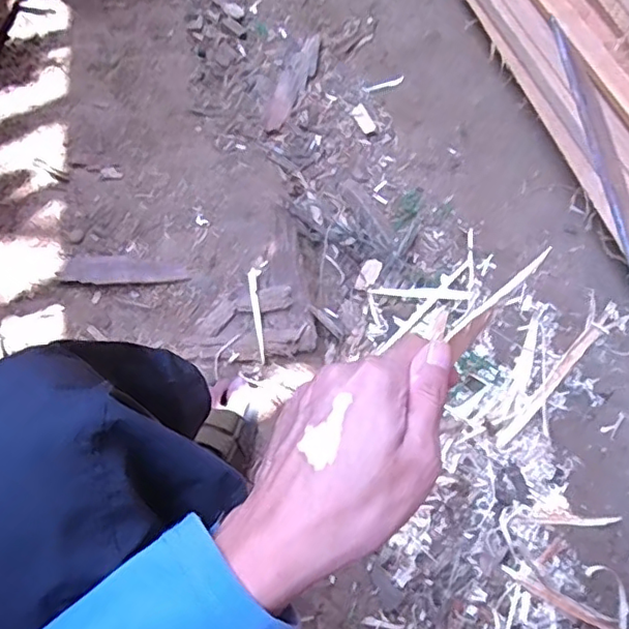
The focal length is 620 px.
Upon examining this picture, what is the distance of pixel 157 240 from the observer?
3.170 feet

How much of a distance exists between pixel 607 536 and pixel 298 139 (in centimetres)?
80.0

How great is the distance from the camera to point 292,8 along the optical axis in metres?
1.32

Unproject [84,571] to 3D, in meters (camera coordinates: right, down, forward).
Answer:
(-0.109, 0.122, 0.291)

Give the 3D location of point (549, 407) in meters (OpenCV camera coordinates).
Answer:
(0.319, 0.125, 0.833)

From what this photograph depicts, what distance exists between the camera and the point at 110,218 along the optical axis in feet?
3.20

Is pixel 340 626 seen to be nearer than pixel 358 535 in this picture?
No

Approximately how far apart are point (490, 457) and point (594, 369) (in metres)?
0.18

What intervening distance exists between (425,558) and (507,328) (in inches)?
13.48

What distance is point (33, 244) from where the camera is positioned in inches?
36.77

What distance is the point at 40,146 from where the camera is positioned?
41.05 inches

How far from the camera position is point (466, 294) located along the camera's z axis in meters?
0.95

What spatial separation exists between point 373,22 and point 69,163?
66.1 cm

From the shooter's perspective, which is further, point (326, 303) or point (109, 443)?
point (326, 303)

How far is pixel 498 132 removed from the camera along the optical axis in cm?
101.5

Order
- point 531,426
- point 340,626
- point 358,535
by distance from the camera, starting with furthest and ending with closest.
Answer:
1. point 531,426
2. point 340,626
3. point 358,535

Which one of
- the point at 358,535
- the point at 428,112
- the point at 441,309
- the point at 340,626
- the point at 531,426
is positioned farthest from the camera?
the point at 428,112

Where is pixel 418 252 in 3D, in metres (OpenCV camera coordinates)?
(0.167, -0.099, 0.990)

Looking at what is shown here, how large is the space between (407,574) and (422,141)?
2.378 feet

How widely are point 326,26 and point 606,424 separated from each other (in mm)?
961

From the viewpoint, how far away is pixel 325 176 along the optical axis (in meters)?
1.09

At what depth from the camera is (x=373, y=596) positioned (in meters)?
0.76

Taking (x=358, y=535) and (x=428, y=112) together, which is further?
(x=428, y=112)
